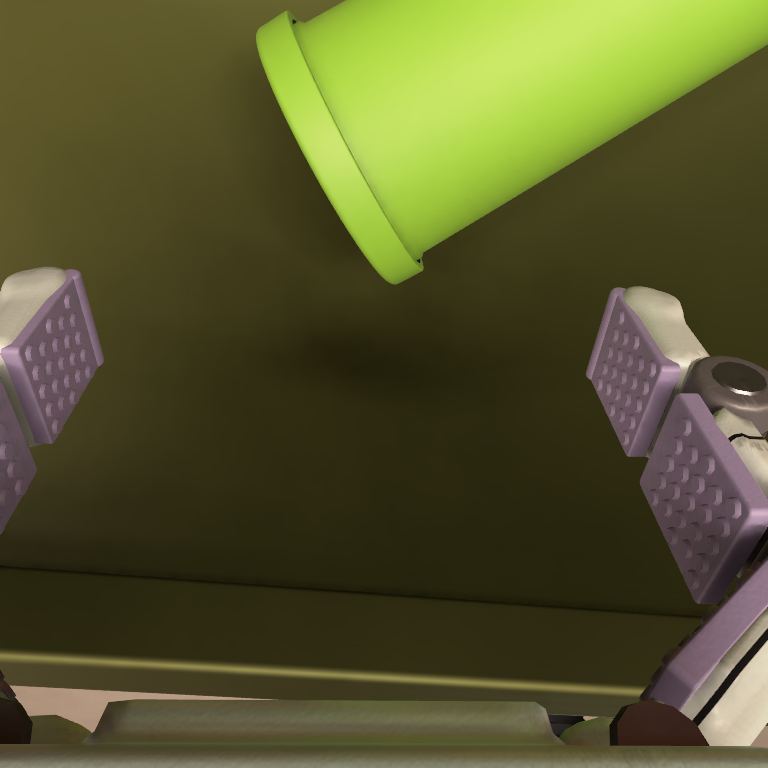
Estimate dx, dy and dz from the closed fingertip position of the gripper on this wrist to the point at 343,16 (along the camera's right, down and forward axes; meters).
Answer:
(-0.002, -0.067, 0.004)

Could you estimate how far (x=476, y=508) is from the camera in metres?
0.313

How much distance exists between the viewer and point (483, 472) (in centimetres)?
29.7

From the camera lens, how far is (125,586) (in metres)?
0.332

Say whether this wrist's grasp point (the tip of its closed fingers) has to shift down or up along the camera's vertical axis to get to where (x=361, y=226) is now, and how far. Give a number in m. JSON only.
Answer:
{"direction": "up", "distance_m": 0.022}

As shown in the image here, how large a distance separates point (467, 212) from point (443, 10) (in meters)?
0.043

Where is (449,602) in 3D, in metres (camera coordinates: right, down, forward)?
(0.035, 0.118, 0.353)

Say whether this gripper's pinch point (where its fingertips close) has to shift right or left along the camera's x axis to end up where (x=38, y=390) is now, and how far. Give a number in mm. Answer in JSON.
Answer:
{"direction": "left", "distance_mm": 54}

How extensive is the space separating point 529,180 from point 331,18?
58 mm

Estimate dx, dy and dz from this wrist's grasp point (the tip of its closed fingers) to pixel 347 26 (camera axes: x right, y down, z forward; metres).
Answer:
(-0.001, -0.064, 0.002)

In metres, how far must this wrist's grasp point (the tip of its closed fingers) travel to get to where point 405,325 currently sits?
0.108

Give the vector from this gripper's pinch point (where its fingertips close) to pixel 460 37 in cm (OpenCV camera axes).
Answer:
(2.3, -5.8, -0.5)

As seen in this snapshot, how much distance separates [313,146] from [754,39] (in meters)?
0.100

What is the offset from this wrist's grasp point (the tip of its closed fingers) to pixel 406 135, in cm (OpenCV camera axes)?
(1.2, -4.0, 0.0)

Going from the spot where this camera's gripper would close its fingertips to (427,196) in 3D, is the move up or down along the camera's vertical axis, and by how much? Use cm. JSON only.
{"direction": "up", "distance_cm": 2.9}

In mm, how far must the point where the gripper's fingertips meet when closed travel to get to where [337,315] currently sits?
105

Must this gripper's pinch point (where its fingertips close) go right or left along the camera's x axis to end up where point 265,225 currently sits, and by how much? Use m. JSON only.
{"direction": "left", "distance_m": 0.033}

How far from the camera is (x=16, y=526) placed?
31.5cm

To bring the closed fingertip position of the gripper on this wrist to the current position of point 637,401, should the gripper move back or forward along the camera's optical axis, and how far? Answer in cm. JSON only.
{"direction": "back", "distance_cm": 1.9}

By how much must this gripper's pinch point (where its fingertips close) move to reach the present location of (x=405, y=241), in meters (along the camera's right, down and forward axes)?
(0.012, -0.021, 0.016)
